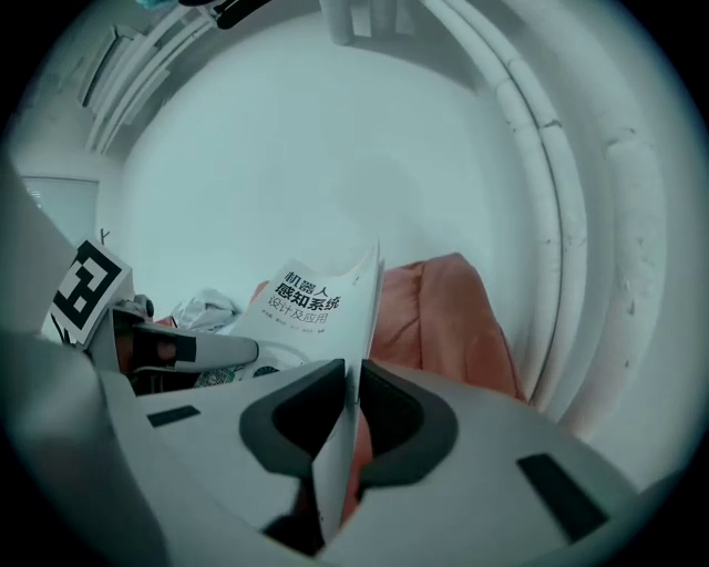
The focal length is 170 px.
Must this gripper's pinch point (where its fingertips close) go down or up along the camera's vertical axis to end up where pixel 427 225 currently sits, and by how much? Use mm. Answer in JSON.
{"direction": "up", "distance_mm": 229}

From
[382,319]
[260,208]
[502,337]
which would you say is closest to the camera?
[502,337]

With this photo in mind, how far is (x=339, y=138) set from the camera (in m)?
0.490

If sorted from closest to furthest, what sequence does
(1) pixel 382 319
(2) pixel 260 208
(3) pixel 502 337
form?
(3) pixel 502 337, (1) pixel 382 319, (2) pixel 260 208

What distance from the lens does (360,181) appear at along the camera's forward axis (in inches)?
20.07

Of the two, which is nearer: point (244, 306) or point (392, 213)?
point (392, 213)

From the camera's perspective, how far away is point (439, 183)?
0.476 m

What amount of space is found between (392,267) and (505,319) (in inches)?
19.64

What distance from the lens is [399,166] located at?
0.485 metres

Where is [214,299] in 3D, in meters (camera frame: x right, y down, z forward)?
(-0.514, 0.074, 0.507)

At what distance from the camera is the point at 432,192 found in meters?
0.485

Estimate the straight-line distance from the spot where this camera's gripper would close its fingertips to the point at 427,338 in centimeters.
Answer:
30.1

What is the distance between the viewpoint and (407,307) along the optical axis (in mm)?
390

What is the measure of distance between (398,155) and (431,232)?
11.16 inches

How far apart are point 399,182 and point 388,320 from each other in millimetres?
437

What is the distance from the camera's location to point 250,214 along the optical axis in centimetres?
56.9

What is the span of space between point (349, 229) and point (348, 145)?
30.6 cm

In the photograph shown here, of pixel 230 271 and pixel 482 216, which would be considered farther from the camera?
pixel 230 271

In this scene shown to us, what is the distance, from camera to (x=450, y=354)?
272mm

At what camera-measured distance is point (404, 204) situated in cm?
50.4

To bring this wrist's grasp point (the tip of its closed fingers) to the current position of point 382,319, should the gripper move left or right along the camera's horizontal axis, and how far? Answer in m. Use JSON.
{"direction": "right", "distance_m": 0.074}

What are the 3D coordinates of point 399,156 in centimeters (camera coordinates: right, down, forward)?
(15.1, -41.3, 47.9)

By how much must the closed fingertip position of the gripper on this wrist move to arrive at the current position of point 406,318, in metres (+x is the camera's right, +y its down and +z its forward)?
(0.130, 0.040, 0.279)

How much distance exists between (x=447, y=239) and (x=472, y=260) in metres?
0.119

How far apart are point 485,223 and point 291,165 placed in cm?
72.0

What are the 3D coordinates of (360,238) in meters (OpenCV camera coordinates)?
(0.020, -0.135, 0.540)

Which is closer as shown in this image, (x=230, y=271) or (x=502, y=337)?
(x=502, y=337)
